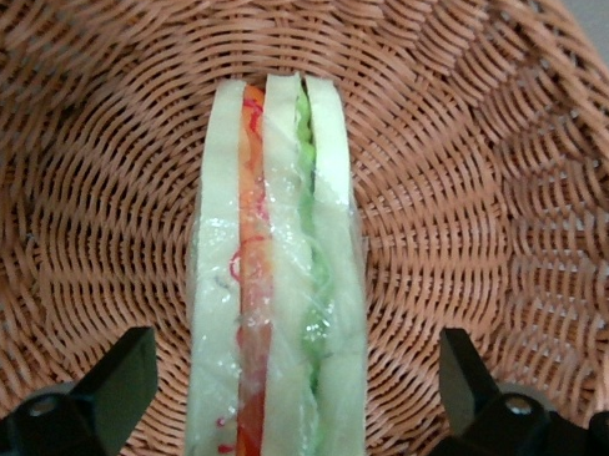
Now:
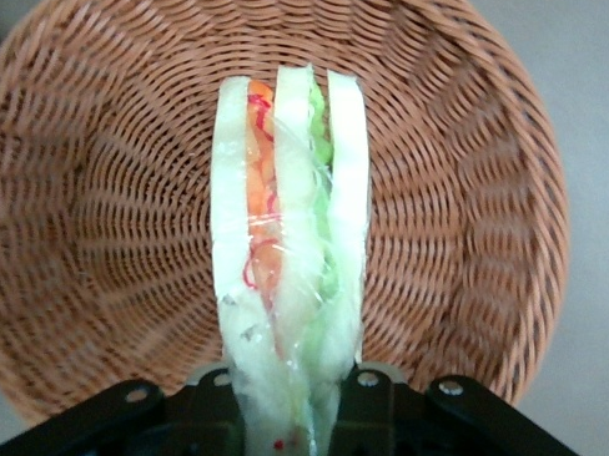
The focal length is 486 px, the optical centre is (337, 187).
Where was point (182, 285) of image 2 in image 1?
[150, 292]
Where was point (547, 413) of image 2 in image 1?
out of view
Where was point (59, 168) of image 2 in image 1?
[44, 103]
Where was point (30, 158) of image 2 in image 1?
[13, 81]
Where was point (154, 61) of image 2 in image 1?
[207, 16]
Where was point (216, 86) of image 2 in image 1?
[273, 74]
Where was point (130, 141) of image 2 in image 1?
[145, 101]
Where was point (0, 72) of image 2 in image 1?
out of view
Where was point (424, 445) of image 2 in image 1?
on the gripper
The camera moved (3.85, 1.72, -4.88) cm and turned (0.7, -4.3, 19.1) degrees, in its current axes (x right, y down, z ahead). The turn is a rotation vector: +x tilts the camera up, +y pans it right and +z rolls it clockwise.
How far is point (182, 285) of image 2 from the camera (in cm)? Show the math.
Same point in image 1: (150, 292)
Lens distortion: small
Corrected for the turn = (150, 292) rotated by (-0.7, 4.3, -19.1) degrees = (234, 344)
Parallax in y = 344 - 285 = 59 px
Pixels from centre = 344 - 187 = 157 px
Depth = (focal length · move down - pixels from centre · move ahead) / parallax = (486 · 1.72 - 157 · (-4.88)) / 59 = (835.92 - (-766.16)) / 59 = 1602.08 / 59 = 27.2 cm
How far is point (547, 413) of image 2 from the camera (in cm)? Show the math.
Same point in image 1: out of view, so can't triangulate
Depth ≈ 28.9 cm
